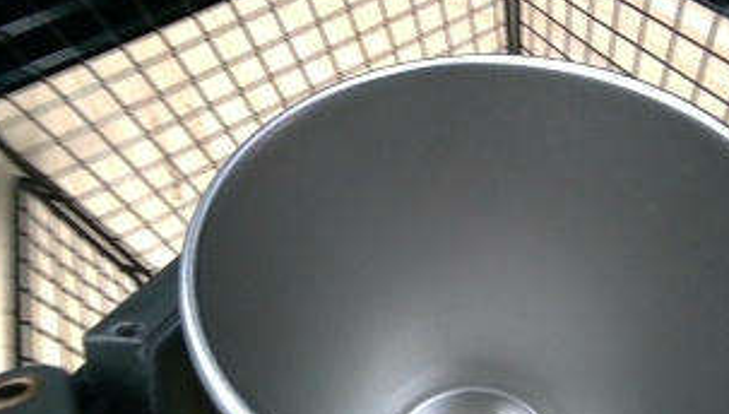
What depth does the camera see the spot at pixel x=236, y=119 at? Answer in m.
0.352 meters
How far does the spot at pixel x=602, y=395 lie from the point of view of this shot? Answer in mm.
101 millimeters
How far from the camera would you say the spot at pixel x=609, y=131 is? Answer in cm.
8.9 centimeters
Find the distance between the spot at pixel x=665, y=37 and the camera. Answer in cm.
29.5 centimeters
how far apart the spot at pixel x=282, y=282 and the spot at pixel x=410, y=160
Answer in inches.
1.3 inches
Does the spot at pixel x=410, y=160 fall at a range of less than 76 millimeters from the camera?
no
